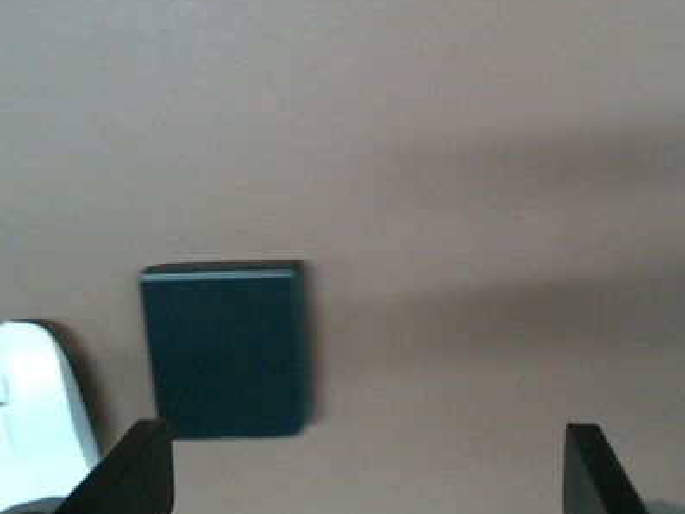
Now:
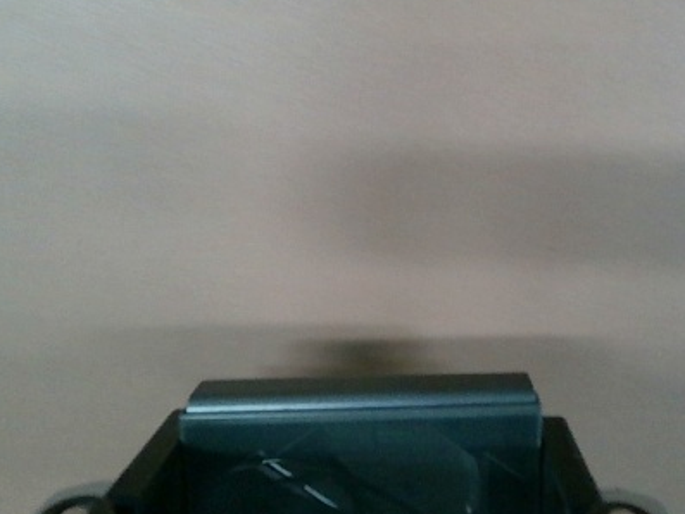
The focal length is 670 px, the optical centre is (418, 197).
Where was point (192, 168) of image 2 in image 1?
out of view
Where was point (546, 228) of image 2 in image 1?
out of view
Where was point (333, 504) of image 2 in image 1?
out of view
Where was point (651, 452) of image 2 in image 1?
out of view
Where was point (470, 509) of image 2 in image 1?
out of view
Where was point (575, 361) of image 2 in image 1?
out of view
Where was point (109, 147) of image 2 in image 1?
out of view
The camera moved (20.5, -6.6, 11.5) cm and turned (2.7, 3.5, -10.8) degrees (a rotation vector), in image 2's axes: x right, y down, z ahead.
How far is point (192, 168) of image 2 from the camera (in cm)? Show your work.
Same point in image 1: out of view, so can't triangulate
Estimated depth ~ 18.1 cm
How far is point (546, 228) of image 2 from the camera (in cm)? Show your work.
Same point in image 1: out of view, so can't triangulate
Estimated depth ~ 18.5 cm
